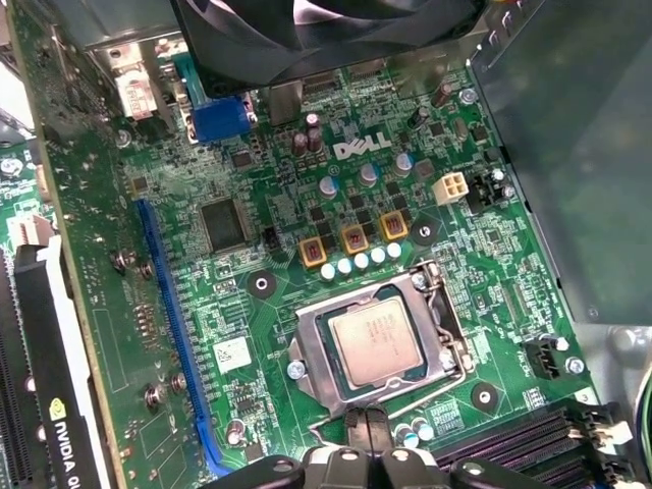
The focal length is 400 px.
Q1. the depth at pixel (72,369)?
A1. 9.2 cm

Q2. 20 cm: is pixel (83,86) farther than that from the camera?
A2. no

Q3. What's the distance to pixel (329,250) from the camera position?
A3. 17.3 cm

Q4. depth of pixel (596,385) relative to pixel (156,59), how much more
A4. 3.4 cm

